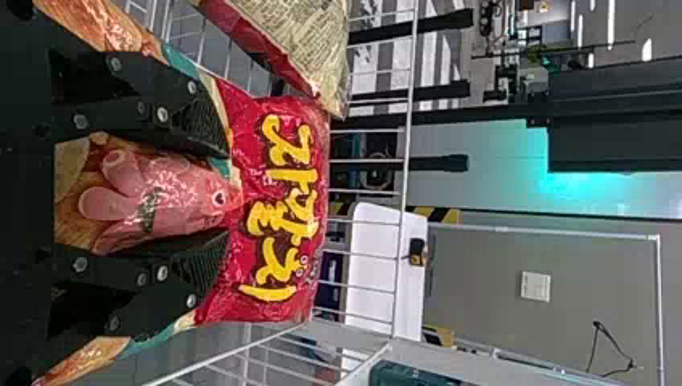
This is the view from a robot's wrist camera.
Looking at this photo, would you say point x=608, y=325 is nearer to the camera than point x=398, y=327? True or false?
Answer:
false
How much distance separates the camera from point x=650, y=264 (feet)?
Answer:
4.7 feet
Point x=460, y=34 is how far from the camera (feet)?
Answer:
18.3 feet
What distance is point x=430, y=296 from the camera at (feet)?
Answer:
6.1 feet
